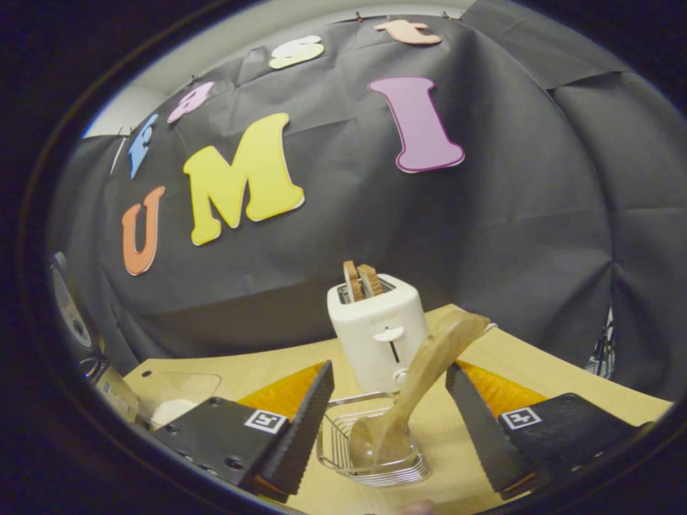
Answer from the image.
### Quick one: depth of the white toaster at pixel column 378, row 332? Tell me briefly.
25.1 cm or so.

### How far does the camera sit from the surface at column 457, row 301? Tell me briefly.
52.2 cm.

### Please tell me the depth of the surface at column 527, row 363 as seen from the camera. Tell me briefly.
Roughly 21.5 cm.

### Are the camera and the surface at column 510, row 363 separated by more than 50 cm? Answer yes or no.
No.

